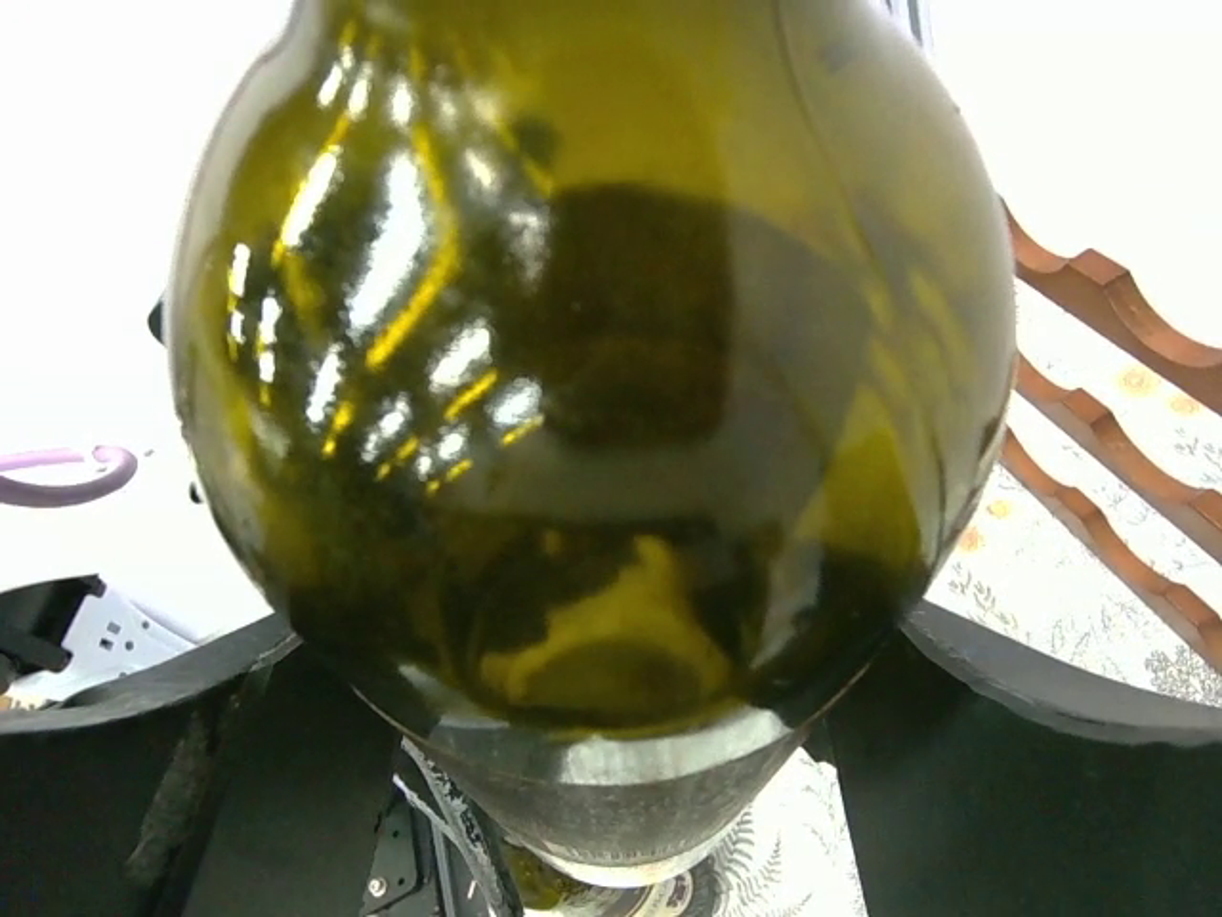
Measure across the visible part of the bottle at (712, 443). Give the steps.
Physical span ≈ 8.4 cm
Endpoints: (189, 443), (997, 443)
Apparent span = 997 - 189 = 808 px
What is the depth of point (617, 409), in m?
0.063
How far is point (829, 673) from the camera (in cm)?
8.1
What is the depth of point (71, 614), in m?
0.423
